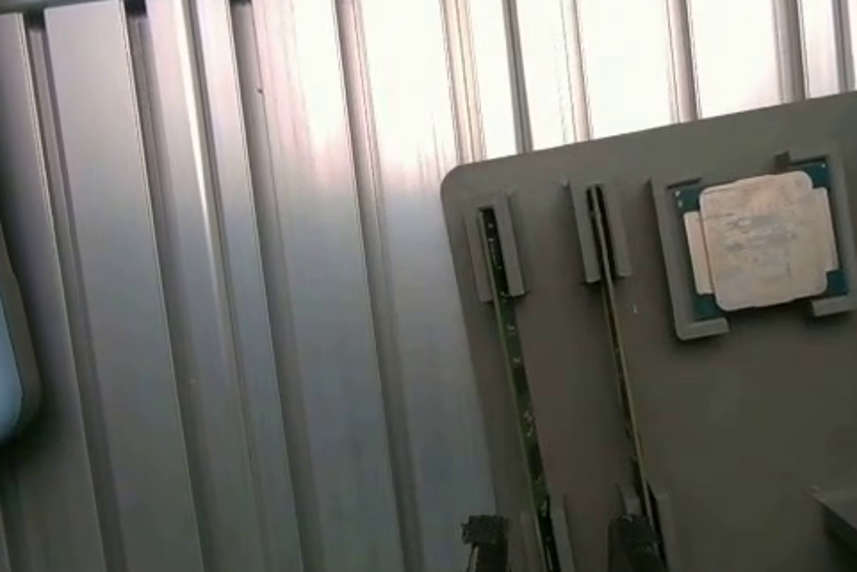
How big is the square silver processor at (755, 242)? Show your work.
True span: about 5.0 cm
Edges: (689, 254), (833, 229)
Span in pixels = sqrt((833 - 689)^2 + (254 - 229)^2) = 146 px
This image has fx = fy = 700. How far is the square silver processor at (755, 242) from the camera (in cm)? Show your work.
Distance from the camera = focal length * true span / span in pixels = 700 * 5.0 / 146 = 24.0 cm
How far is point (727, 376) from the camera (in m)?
0.25
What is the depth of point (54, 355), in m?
0.27
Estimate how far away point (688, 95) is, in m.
0.26
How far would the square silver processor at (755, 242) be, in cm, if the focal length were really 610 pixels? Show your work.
Distance from the camera = focal length * true span / span in pixels = 610 * 5.0 / 146 = 20.9 cm
